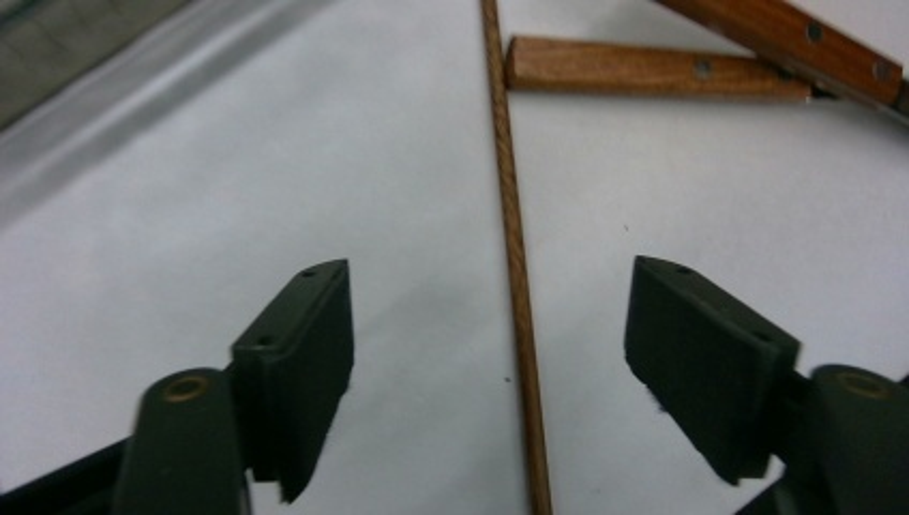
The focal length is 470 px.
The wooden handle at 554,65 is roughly 1.3cm across.
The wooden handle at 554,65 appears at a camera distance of 14.5cm.
